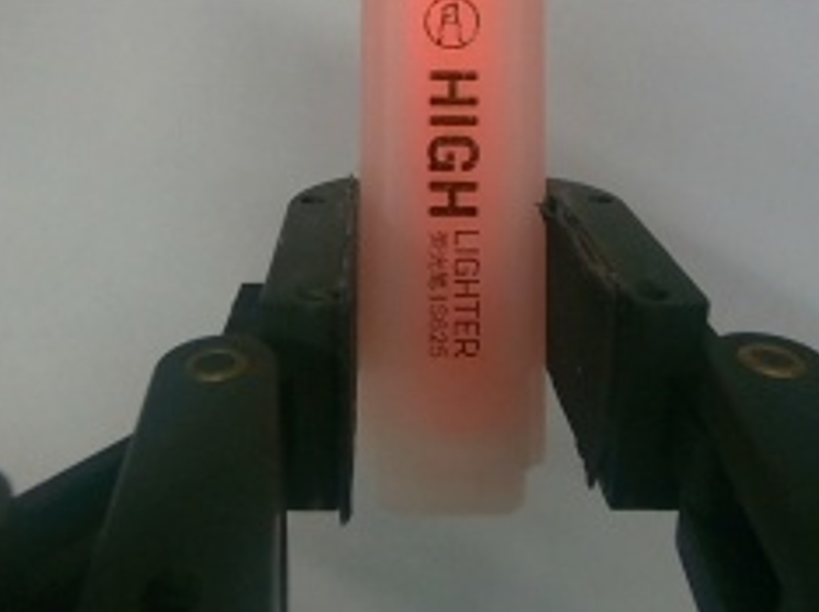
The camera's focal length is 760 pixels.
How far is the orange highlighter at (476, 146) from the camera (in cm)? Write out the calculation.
True size ≈ 2.2 cm
Endpoints: (362, 146), (540, 146)
Size in the image = 540 − 362 = 178 px
Distance from the camera = focal length × true size / size in the image = 760 × 2.2 / 178 = 9.4 cm
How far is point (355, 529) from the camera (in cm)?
14.7
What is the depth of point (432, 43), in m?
0.089
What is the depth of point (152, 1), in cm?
17.7
